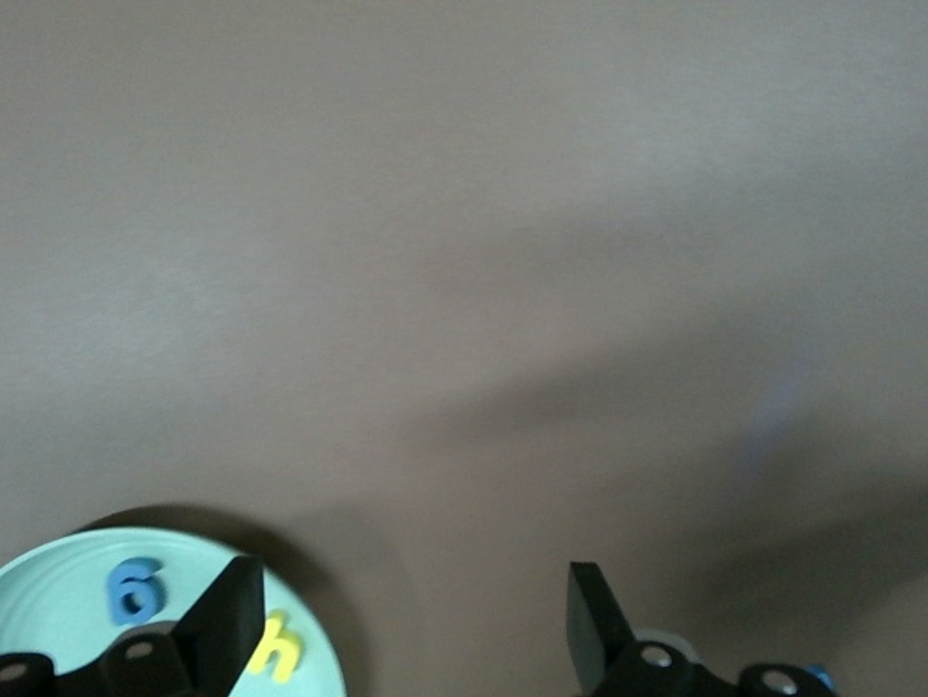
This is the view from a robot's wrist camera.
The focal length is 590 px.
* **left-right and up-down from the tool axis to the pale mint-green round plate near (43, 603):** 20.0 cm to the left and 6.8 cm down
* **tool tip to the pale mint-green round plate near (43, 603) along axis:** 13.1 cm
